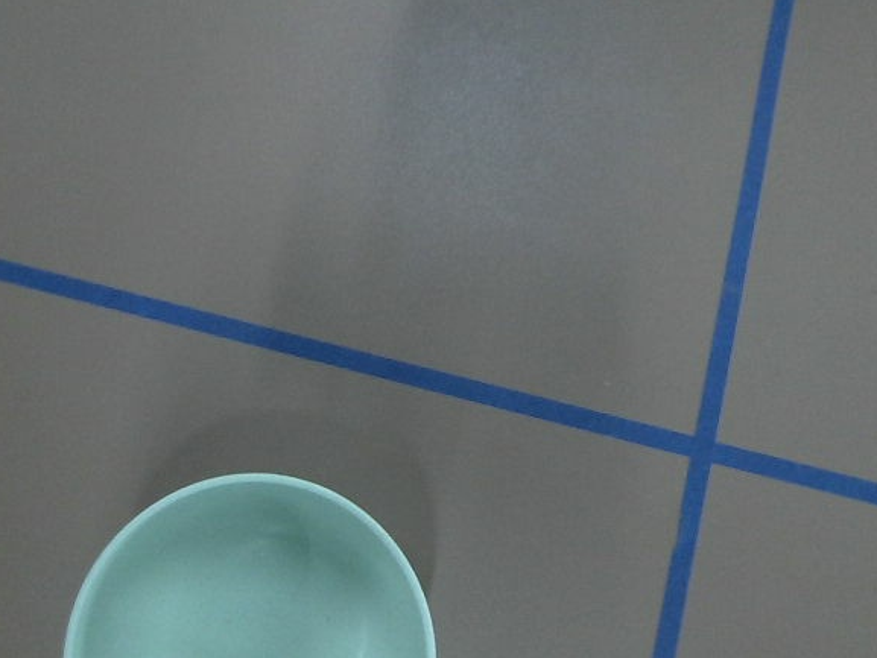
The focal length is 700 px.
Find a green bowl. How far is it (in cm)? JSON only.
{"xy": [253, 579], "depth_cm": 31.0}
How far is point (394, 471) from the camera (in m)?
0.322
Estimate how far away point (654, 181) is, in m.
0.342
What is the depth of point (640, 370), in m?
0.330
